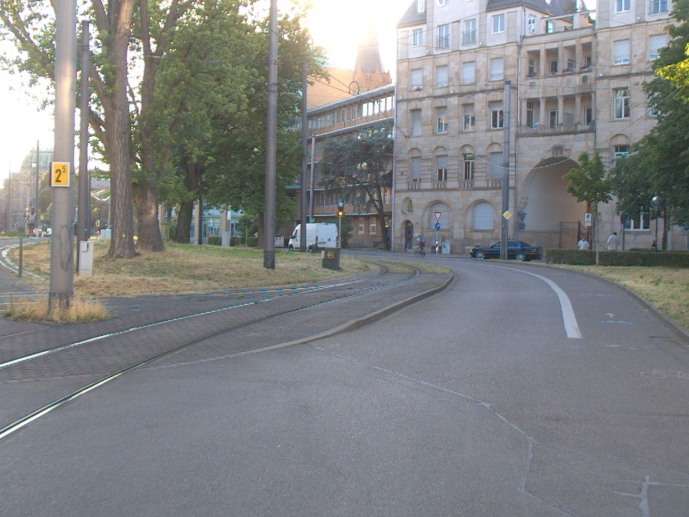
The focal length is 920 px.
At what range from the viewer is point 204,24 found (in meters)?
33.0

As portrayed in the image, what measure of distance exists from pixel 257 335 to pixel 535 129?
6598 centimetres

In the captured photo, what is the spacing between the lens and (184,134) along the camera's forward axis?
36717 millimetres

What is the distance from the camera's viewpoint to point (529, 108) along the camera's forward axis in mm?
78473

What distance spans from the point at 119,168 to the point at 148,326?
540 inches

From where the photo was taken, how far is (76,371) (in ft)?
34.5

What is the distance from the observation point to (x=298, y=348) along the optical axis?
42.7 ft

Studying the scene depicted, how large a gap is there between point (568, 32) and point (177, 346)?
67.5 m

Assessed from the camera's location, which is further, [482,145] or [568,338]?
[482,145]

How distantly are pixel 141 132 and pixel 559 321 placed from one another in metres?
20.4

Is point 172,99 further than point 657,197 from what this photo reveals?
No

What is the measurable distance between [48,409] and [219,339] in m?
5.77

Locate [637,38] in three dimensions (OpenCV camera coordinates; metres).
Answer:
(22.22, -15.93, 69.61)

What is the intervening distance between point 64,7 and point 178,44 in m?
19.9

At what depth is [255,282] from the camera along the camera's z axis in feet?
89.2

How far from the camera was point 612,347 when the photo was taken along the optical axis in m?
14.6

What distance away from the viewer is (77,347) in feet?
42.3

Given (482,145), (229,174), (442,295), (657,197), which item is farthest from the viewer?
(482,145)

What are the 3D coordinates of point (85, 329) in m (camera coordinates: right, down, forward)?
(-4.17, 1.09, 14.90)

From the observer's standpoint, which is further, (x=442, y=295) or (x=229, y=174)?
(x=229, y=174)

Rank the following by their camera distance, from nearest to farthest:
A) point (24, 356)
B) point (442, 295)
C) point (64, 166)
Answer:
point (24, 356) < point (64, 166) < point (442, 295)

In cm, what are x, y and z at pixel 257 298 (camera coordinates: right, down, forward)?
(-217, 96, 2312)

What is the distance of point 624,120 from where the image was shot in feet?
231
